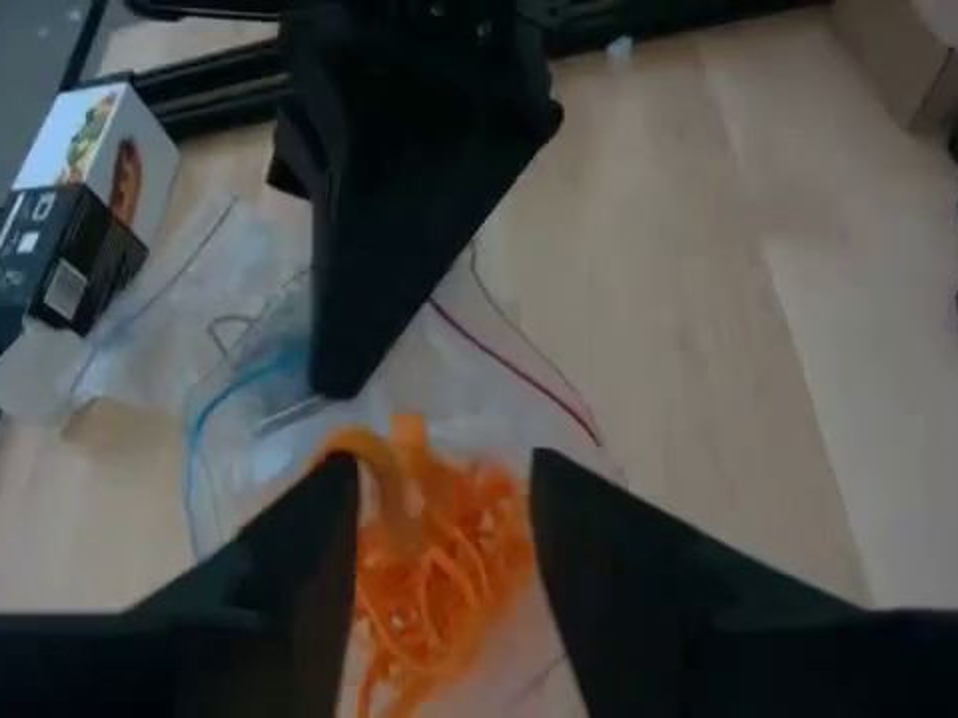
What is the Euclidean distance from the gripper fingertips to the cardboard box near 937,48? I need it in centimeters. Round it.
36 cm
